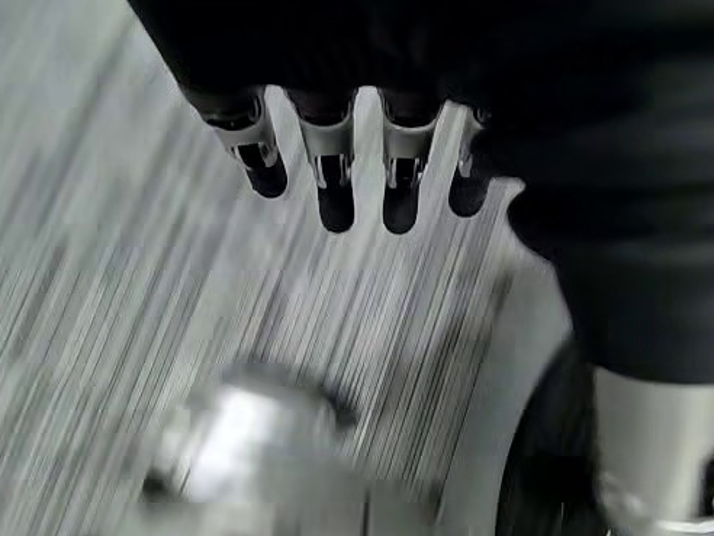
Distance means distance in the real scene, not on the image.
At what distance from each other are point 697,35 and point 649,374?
4.9cm

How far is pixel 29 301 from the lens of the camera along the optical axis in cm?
62.8

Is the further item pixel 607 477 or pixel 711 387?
pixel 607 477

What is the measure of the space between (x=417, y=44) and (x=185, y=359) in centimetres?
62.2

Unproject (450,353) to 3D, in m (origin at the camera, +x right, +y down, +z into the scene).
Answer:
(0.143, 0.131, 0.671)

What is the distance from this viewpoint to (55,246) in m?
0.643

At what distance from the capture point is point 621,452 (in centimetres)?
8.4

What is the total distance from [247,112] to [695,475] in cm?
13.3

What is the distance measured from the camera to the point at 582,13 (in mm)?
49

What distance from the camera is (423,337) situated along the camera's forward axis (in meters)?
0.674

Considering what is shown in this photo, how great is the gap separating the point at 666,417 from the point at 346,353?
59.2cm

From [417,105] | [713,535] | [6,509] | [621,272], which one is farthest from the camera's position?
[6,509]

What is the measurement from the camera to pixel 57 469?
0.586 metres

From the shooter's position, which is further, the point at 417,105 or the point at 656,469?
the point at 417,105

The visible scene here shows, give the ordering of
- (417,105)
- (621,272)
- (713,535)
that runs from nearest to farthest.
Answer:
(621,272) < (713,535) < (417,105)

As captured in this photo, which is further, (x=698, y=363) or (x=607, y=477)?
(x=607, y=477)

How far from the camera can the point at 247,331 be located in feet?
2.083

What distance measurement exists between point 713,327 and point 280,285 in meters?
0.617

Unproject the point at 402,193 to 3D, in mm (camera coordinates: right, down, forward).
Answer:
(19, -29, 185)

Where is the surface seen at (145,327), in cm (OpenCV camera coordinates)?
(-28.4, 8.2, 62.6)

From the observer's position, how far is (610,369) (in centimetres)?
7.6

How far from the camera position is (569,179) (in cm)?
6.1

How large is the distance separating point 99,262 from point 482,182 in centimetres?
60.6
